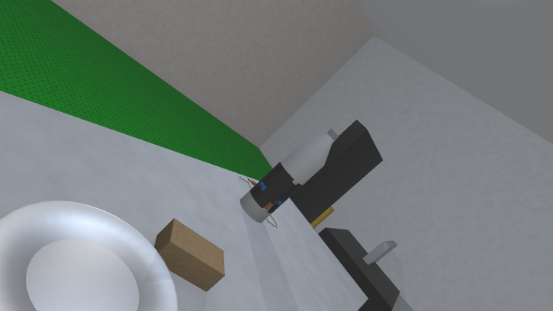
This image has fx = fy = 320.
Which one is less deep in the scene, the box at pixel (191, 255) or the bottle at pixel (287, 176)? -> the box
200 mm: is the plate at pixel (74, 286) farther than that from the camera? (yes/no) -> yes
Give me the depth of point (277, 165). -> 855 mm
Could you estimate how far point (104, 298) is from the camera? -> 337 mm
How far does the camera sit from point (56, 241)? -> 345 mm
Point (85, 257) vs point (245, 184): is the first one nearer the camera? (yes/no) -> yes
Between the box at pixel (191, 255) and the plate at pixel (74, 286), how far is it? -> 153 mm
